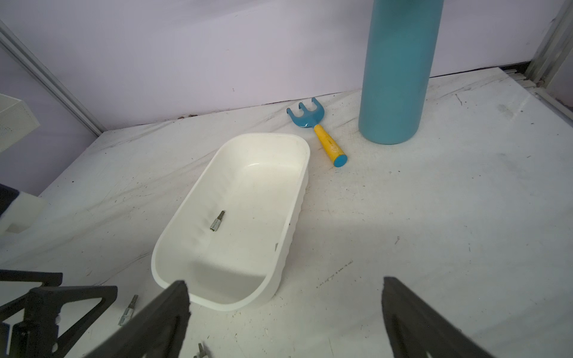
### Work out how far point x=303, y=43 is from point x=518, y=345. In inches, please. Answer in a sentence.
Point x=303, y=43 and point x=518, y=345 sit about 19.7 inches from each other.

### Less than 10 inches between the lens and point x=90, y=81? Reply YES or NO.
NO

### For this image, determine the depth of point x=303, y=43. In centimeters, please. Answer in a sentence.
From the lens, point x=303, y=43 is about 42.7 centimeters away.

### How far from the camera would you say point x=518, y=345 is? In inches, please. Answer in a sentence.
From the viewpoint of this photo, point x=518, y=345 is 7.0 inches away.

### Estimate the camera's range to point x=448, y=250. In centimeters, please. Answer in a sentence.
From the viewpoint of this photo, point x=448, y=250 is 23.4 centimeters away.

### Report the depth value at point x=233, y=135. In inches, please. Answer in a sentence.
The distance between the lens and point x=233, y=135 is 19.3 inches.

